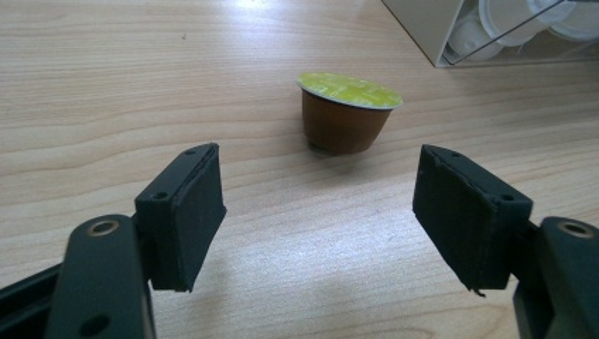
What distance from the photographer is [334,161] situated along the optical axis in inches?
6.60

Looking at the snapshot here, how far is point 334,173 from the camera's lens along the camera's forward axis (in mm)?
163

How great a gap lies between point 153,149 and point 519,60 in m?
0.292

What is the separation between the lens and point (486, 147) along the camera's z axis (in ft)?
0.637

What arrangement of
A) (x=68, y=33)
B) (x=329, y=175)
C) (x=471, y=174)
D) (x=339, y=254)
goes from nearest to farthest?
(x=471, y=174), (x=339, y=254), (x=329, y=175), (x=68, y=33)

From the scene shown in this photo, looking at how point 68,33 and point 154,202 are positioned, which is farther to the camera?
point 68,33

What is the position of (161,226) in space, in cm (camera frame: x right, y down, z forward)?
(-3.1, 1.3, 6.9)

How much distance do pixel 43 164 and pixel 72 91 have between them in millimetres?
49

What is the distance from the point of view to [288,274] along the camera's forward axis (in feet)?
0.422

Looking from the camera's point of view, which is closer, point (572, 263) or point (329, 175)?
point (572, 263)

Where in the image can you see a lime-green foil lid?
(351, 89)

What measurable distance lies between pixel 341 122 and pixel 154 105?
0.345ft

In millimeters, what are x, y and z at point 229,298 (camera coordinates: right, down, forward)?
(-27, 51, 120)

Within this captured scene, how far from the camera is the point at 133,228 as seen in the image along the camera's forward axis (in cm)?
6.9

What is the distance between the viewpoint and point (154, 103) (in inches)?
6.73

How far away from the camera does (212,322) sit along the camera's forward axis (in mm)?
114

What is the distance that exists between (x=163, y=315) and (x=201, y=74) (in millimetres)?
139

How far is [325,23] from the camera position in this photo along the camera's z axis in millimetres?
249
